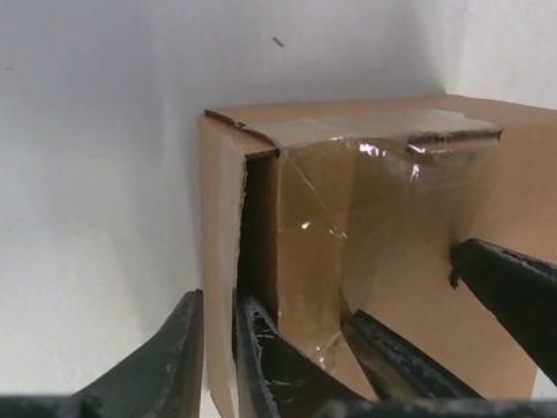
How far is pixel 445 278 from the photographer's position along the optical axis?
0.529 ft

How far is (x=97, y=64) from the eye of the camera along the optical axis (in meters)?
0.154

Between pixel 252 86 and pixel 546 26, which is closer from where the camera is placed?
pixel 252 86

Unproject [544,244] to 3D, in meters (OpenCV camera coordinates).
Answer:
(0.083, 0.011, 0.174)

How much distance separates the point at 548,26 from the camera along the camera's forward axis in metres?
0.224

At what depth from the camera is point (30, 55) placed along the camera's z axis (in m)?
0.145

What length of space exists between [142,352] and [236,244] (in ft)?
0.159

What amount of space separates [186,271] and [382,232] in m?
0.075

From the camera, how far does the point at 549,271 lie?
0.459ft

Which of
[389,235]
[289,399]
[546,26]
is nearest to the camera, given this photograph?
[289,399]

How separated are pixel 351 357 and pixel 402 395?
24mm

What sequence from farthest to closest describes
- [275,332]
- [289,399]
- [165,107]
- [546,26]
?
1. [546,26]
2. [165,107]
3. [275,332]
4. [289,399]

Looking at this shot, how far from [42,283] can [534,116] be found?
0.161 metres

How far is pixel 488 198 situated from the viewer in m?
0.158

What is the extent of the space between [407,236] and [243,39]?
0.081 meters

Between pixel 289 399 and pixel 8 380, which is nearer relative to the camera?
pixel 289 399

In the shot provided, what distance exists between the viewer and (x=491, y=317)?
17.6cm

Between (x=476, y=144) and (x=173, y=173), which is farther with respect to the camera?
(x=173, y=173)

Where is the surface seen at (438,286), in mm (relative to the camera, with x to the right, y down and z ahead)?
(47, 23, 161)

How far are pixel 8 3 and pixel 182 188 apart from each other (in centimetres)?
7.5

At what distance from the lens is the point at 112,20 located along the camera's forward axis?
0.152 metres

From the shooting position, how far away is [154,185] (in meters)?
0.172

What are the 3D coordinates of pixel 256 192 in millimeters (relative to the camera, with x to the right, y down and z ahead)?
(-6, -4, 136)
